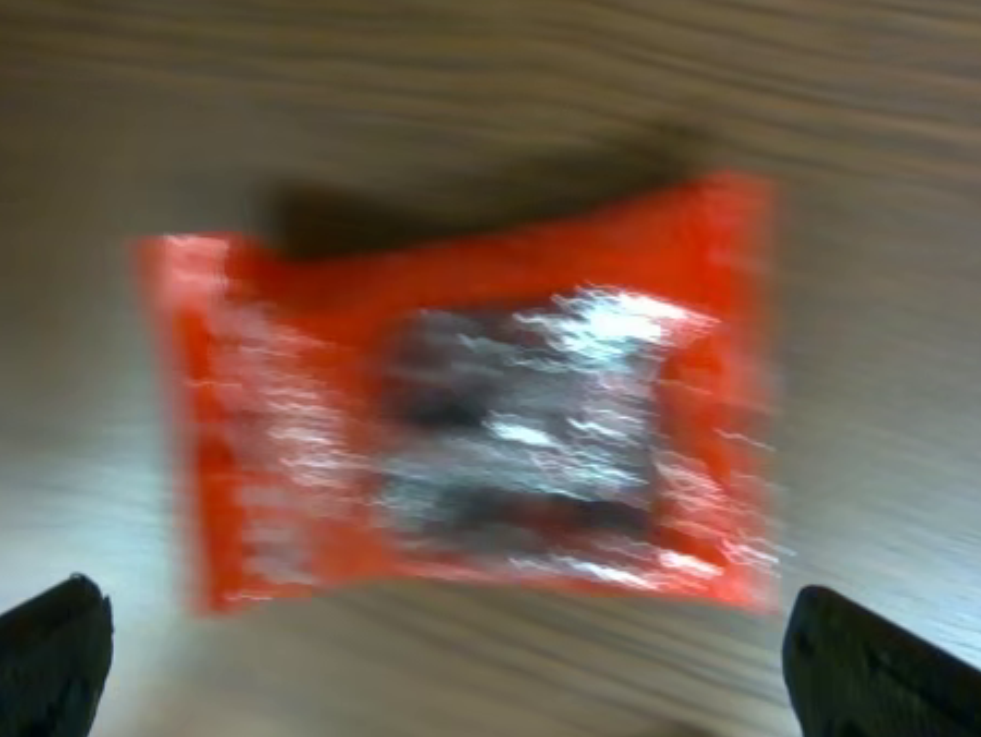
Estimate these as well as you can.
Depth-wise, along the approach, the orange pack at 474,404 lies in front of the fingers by 8.6 cm.
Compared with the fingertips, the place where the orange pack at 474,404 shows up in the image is higher.
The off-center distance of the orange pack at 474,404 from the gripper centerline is 0.7 cm right.
